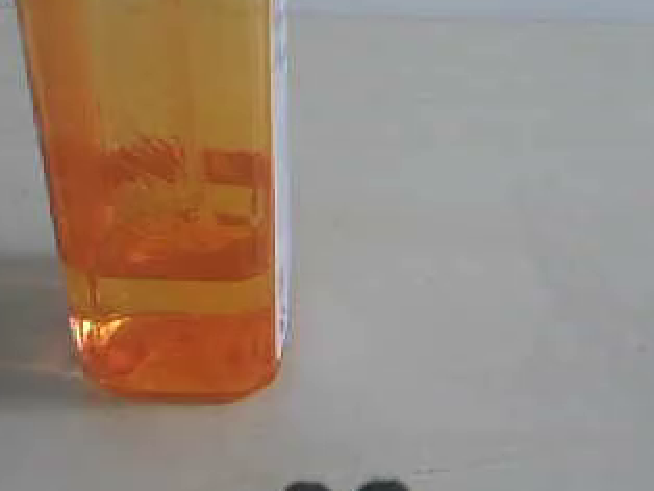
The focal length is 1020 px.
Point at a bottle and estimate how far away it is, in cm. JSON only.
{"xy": [169, 138], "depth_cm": 30.7}
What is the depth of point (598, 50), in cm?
62.8
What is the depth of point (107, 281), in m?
0.338
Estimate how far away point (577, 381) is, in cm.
38.4
